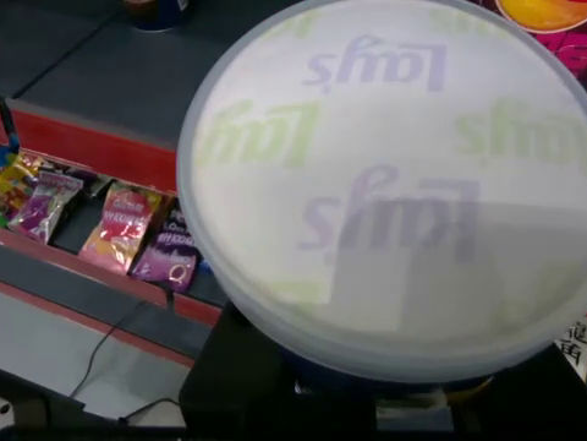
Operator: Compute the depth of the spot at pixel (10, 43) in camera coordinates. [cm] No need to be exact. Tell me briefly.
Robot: About 45 centimeters.
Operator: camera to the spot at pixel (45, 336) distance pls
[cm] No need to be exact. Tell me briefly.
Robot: 125 centimeters or so.
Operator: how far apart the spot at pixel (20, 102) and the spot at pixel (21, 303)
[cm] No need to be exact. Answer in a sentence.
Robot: I get 114 centimeters.
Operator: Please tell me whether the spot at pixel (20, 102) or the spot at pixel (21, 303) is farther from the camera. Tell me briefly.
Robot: Probably the spot at pixel (21, 303).
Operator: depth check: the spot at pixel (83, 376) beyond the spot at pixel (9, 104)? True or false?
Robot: true
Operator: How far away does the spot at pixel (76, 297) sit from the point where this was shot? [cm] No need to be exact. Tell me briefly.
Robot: 120 centimeters, roughly.
